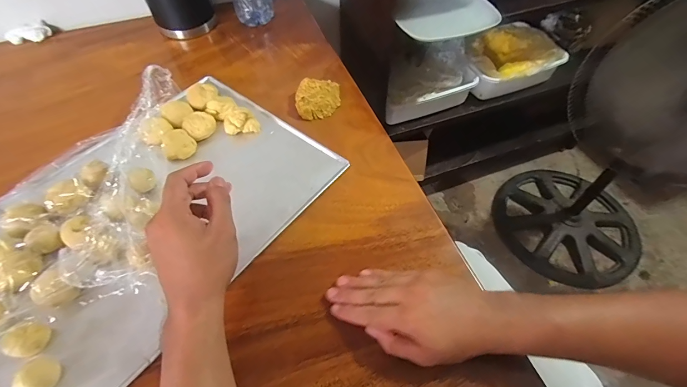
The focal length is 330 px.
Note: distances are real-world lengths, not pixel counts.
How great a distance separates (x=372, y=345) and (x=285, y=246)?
0.514ft

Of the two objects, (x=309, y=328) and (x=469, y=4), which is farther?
(x=469, y=4)

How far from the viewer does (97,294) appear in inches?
13.90

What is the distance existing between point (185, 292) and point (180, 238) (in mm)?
48

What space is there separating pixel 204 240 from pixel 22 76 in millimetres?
651

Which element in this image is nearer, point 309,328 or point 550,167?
point 309,328

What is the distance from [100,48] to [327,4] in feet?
1.774

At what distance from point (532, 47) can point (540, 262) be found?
72.6 centimetres

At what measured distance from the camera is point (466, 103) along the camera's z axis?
1010mm

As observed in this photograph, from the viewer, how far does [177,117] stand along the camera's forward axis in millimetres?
519

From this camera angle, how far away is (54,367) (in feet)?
1.053

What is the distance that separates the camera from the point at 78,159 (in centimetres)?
46.8

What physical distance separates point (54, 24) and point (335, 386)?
2.908ft

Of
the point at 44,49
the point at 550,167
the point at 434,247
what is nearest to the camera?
the point at 434,247

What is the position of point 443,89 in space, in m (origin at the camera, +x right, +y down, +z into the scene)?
(0.279, -0.288, 0.906)

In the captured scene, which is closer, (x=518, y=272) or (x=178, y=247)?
(x=178, y=247)

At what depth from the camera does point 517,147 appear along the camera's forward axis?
1413 millimetres

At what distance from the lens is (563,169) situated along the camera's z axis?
4.750ft

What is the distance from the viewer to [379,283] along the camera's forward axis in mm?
360

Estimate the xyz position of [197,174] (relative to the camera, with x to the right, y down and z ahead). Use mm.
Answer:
(-155, -20, 346)

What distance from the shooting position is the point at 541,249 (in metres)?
1.183

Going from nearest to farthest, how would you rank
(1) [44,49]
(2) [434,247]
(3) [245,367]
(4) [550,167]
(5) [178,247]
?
(5) [178,247]
(3) [245,367]
(2) [434,247]
(1) [44,49]
(4) [550,167]

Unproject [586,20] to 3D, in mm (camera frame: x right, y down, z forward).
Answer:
(805, -572, 1082)
